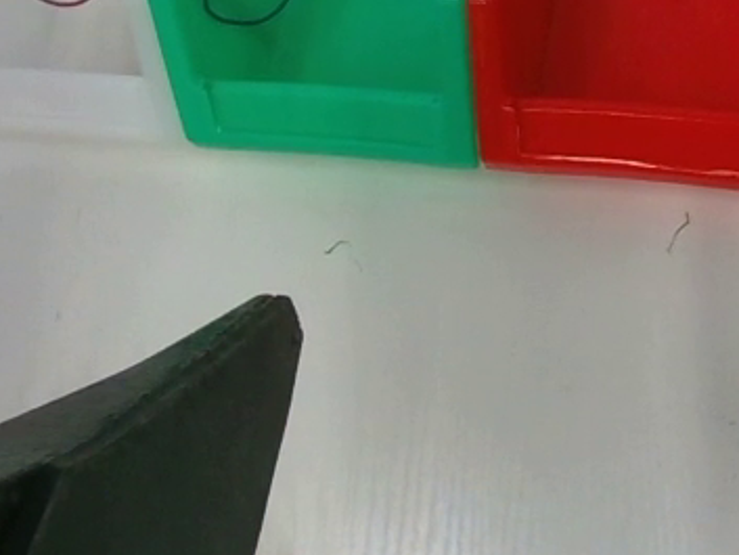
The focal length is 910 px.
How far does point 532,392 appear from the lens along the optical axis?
32.9cm

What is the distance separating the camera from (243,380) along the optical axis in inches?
5.10

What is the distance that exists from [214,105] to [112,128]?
5.4 cm

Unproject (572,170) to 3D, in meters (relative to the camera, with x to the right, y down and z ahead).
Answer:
(0.073, -0.038, 0.316)

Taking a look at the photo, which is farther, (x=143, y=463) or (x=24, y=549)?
(x=143, y=463)

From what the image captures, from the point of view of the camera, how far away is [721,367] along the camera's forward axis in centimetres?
30.7

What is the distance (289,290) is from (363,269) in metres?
0.031

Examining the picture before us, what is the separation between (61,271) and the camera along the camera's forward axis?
41.6cm

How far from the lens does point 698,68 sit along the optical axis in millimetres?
335

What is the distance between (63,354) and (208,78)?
0.435 ft

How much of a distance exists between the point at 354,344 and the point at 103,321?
11.1 centimetres

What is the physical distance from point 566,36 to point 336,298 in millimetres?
141

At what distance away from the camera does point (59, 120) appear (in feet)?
1.303

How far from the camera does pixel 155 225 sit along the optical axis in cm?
40.6

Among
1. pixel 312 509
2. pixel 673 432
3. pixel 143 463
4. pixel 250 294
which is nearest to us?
pixel 143 463

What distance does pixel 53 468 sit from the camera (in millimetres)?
86

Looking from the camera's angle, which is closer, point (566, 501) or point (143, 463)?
point (143, 463)

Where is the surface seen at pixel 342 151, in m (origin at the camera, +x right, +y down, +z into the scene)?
(-0.009, -0.048, 0.351)

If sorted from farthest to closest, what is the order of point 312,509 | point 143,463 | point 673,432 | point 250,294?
point 250,294 → point 312,509 → point 673,432 → point 143,463

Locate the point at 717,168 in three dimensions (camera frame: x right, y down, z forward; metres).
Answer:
(0.119, -0.037, 0.294)

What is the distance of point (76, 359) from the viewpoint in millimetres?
401

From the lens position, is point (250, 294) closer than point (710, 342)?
No

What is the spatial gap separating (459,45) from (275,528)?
188 mm
